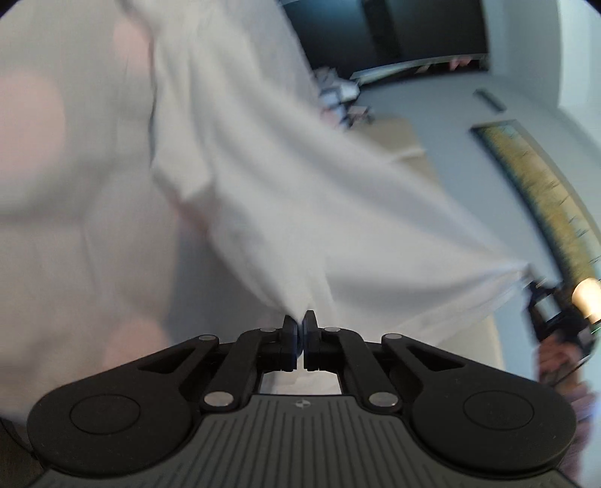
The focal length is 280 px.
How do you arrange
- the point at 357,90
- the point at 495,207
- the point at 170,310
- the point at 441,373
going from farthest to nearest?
1. the point at 357,90
2. the point at 495,207
3. the point at 170,310
4. the point at 441,373

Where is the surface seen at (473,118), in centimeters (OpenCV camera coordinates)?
(131.4, -102.6, 169.3)

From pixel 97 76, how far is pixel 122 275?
137mm

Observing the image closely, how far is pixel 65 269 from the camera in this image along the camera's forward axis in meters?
0.099

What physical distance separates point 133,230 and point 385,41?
2.770 m

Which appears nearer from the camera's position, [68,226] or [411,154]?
[68,226]

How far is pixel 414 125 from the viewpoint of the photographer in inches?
72.73

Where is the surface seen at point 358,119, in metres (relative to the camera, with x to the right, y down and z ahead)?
(0.423, -0.999, 1.932)

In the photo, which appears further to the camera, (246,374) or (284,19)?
(284,19)

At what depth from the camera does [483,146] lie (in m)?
1.486

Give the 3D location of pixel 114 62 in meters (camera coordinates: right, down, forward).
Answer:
(-0.140, -0.140, 0.135)

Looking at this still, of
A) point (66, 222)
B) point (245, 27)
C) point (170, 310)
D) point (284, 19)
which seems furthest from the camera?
point (284, 19)

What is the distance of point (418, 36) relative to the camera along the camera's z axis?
187.5 centimetres

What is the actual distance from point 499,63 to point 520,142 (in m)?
1.381

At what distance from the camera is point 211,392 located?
62 mm

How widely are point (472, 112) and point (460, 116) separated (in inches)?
5.51

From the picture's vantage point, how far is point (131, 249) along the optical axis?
0.483ft

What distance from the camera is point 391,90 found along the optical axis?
227.4cm

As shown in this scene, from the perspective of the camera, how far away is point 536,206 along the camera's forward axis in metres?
1.128

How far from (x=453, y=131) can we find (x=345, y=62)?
122.4 centimetres

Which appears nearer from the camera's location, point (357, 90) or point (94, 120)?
point (94, 120)

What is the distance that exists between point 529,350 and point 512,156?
1.209 m

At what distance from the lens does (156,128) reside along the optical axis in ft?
0.605
